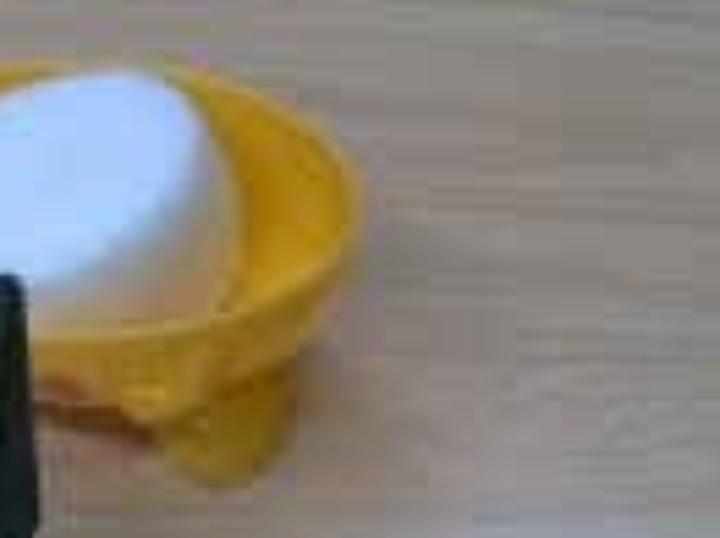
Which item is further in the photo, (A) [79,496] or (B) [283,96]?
(B) [283,96]

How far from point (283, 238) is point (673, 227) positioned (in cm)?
9.8

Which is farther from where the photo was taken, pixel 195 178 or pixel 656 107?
pixel 656 107

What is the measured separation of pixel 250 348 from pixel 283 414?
4.0cm

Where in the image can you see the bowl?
(288,260)

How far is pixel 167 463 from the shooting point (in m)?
0.250

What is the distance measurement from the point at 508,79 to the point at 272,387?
0.125 meters

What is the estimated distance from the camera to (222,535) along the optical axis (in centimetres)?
23.8

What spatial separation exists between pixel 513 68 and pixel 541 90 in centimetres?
1.3

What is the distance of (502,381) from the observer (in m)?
0.255

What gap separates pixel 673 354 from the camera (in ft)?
0.833

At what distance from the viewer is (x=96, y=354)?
0.206 metres

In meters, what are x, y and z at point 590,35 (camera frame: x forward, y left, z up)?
(0.336, -0.064, 0.064)

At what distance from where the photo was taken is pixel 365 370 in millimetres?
262

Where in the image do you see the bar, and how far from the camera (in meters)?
(74, 194), 0.220 meters

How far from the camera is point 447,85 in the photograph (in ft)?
1.082

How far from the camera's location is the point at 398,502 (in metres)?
0.238

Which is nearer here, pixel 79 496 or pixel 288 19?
pixel 79 496

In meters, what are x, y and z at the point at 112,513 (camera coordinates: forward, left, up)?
(0.245, 0.051, -0.051)
